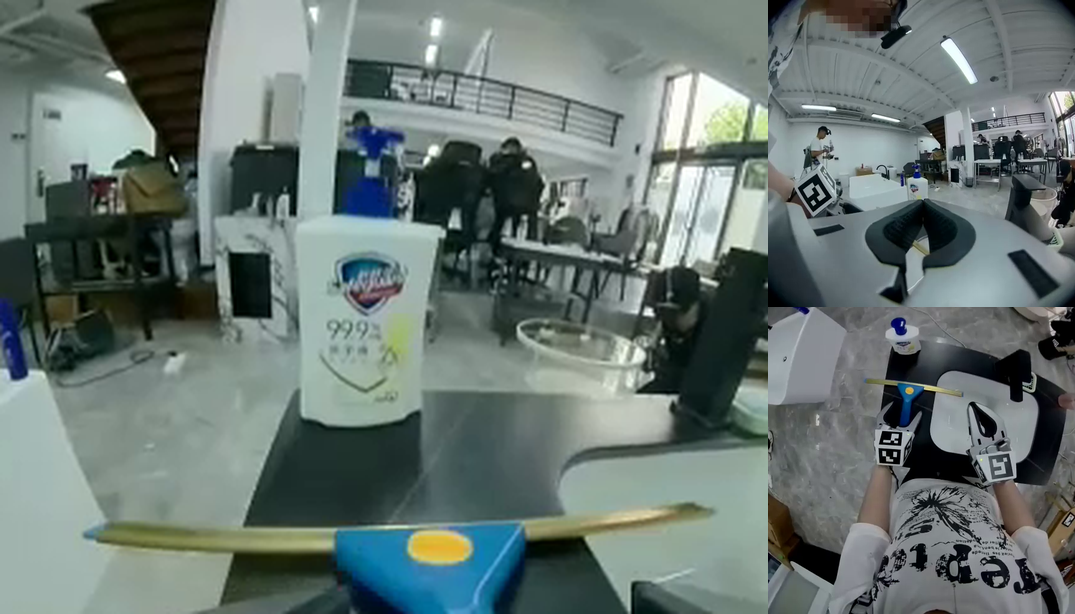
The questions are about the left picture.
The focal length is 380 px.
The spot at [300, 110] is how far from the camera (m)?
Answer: 4.282
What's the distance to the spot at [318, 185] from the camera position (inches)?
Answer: 121.4
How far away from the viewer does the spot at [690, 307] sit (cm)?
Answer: 120.6
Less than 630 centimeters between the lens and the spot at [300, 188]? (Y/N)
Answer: Y
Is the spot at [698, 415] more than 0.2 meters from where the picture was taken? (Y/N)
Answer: Y
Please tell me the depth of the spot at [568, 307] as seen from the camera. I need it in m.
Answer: 3.201
